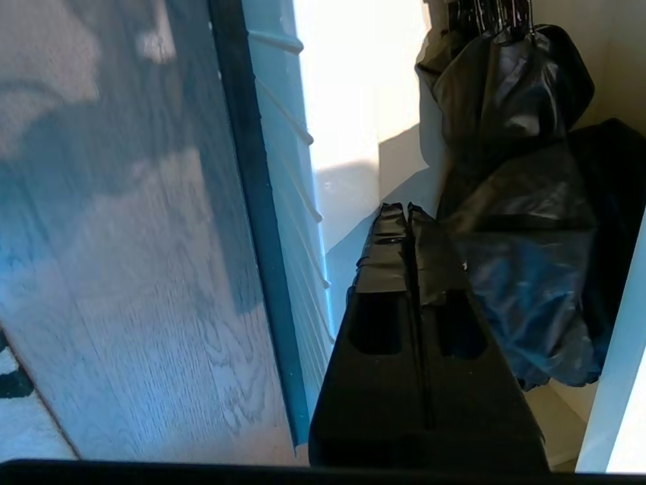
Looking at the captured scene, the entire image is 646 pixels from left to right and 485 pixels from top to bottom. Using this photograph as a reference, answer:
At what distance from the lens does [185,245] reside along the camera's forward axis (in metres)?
0.552

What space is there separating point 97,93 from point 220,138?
12.6cm

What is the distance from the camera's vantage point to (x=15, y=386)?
57.1cm

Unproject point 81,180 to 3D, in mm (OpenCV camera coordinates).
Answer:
(-260, -68, 493)

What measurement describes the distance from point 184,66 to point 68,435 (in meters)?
0.520

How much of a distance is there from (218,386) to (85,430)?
18.4 centimetres

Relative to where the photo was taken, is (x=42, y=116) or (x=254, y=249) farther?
(x=254, y=249)

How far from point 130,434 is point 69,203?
358 mm

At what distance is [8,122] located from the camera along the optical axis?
0.454 m

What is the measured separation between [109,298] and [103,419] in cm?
19.7

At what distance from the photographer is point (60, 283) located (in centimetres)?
53.5

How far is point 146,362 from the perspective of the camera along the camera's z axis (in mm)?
608

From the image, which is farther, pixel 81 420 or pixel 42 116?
pixel 81 420

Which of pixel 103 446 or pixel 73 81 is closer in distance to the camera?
pixel 73 81

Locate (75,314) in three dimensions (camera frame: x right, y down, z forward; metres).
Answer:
(-0.300, 0.089, 0.555)

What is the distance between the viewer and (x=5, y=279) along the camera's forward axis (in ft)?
1.697

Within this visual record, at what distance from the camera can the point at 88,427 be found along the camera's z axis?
0.628 meters

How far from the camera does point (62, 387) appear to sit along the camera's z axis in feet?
1.940

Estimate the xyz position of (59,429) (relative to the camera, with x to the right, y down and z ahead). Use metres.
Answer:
(-0.356, 0.254, 0.617)

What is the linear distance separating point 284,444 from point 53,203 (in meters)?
0.518

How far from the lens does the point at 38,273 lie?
1.718 feet
